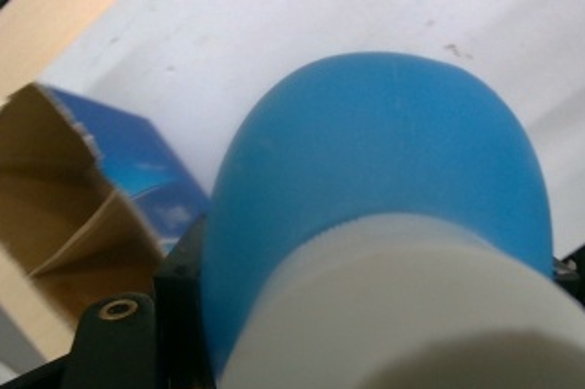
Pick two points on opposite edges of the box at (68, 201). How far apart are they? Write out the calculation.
Real span: about 16.6 cm
Edges: (6, 248), (156, 136)
Apparent span = sqrt((156 - 6)^2 + (248 - 136)^2) = 187 px
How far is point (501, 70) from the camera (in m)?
0.39
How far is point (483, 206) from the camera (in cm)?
7.9
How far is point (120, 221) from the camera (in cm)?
33.3
